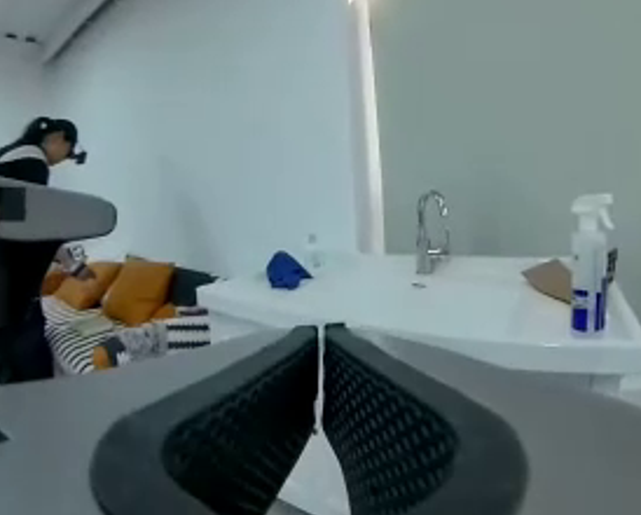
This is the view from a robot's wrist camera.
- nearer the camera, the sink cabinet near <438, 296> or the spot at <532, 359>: The spot at <532, 359>
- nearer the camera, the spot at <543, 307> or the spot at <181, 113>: The spot at <543, 307>
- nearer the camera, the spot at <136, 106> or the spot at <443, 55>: The spot at <443, 55>
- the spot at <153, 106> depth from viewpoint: 1.92 metres
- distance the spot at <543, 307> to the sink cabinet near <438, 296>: 0.27 metres
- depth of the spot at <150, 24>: 1.85 metres
